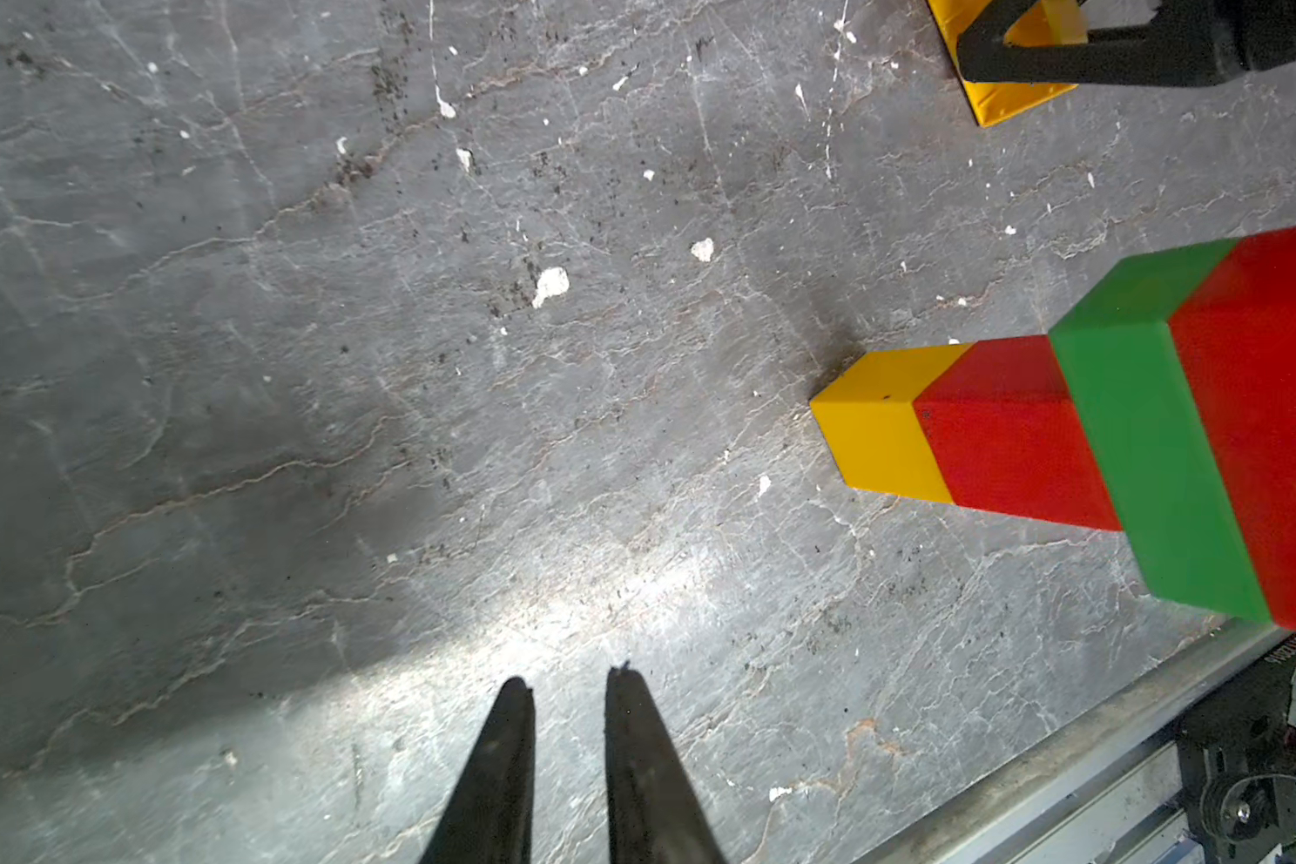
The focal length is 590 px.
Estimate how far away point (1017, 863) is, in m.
0.223
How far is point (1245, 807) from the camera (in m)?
0.259
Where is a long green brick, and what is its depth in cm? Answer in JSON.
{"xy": [1110, 340], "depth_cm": 11.0}
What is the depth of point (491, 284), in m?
0.157
